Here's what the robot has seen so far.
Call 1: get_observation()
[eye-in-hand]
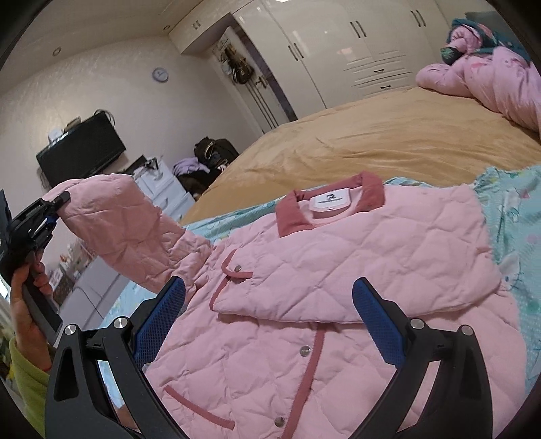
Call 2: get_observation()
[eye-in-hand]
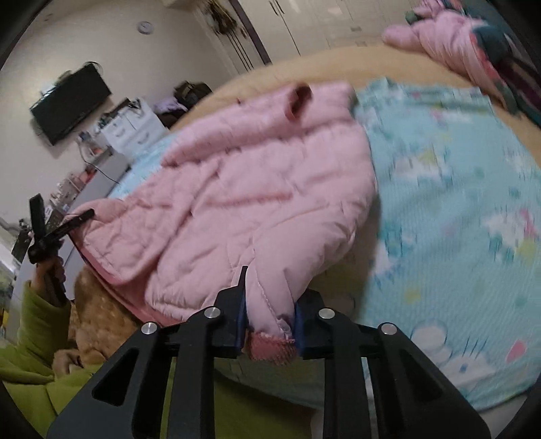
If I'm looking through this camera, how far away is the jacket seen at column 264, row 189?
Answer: 0.3 m
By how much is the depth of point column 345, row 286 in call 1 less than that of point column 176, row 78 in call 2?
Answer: 1.8 m
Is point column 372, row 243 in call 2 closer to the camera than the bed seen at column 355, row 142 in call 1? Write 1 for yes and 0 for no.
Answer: 1
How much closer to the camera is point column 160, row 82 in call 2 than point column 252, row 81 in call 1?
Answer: 0.6 m
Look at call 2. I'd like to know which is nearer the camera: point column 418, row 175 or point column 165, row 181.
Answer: point column 418, row 175
